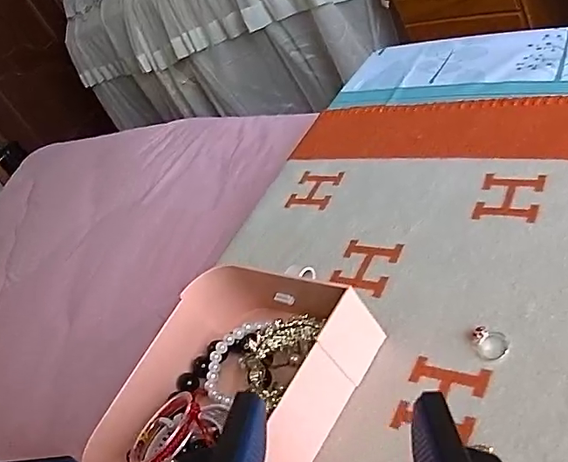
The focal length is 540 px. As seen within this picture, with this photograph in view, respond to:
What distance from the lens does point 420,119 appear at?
1.459ft

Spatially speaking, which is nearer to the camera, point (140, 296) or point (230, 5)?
point (140, 296)

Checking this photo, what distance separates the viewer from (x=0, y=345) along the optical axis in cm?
90.8

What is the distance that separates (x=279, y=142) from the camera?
82.3cm

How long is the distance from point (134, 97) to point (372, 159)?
6.225 ft

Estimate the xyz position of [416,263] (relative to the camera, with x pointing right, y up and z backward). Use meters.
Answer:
(0.085, -0.020, -0.334)

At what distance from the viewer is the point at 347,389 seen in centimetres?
28.6

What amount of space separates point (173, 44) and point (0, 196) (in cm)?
82.6

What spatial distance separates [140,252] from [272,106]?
0.937m

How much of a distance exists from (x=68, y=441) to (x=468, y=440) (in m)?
0.546

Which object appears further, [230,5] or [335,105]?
[230,5]

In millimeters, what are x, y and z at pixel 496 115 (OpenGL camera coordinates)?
(166, 94, -395)

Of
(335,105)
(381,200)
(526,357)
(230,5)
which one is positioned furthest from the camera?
(230,5)

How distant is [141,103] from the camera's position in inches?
84.07

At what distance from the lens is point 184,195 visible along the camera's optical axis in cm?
87.7

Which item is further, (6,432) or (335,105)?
(6,432)

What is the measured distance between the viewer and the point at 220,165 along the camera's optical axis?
88.4 cm

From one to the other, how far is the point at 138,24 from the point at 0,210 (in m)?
0.778

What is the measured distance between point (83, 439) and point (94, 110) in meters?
2.961

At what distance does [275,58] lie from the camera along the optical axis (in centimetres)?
149.2

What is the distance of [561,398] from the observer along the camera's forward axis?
0.723 feet

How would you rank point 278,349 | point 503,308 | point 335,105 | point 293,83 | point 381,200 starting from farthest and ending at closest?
point 293,83
point 335,105
point 381,200
point 278,349
point 503,308

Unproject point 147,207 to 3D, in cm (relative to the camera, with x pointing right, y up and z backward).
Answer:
(-24.0, 4.3, -91.9)
